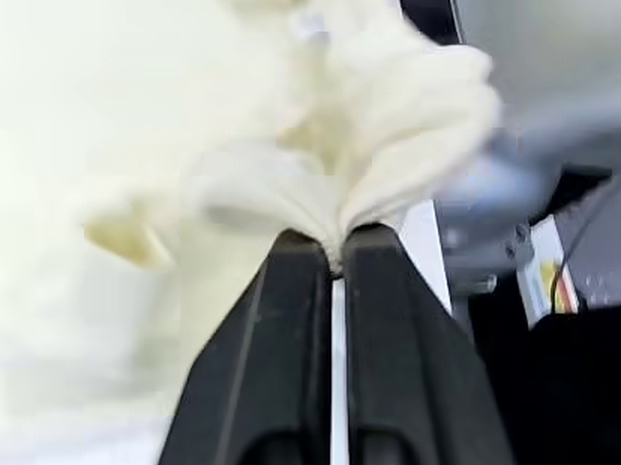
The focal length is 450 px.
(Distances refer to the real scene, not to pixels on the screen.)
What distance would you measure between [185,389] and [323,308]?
2.1cm

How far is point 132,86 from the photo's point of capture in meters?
0.187

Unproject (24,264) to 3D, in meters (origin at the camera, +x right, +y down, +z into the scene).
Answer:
(-0.088, 0.010, 0.155)

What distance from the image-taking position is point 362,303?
6.6 cm

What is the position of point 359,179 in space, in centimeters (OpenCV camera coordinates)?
(1.0, -1.1, 9.0)

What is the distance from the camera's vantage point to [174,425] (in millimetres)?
61

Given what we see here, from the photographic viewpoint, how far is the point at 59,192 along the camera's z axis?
0.537 feet

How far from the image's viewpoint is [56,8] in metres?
0.194

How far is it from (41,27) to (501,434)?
0.213 m

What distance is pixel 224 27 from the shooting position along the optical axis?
20.3cm

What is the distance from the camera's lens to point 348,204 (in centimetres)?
8.6

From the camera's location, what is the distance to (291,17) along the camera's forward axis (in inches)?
7.85

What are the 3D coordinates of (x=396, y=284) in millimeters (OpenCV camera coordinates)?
(13, 8, 68)

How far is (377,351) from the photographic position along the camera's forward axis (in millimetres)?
59

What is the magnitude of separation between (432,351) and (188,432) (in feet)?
0.107

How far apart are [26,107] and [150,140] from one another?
0.142 ft
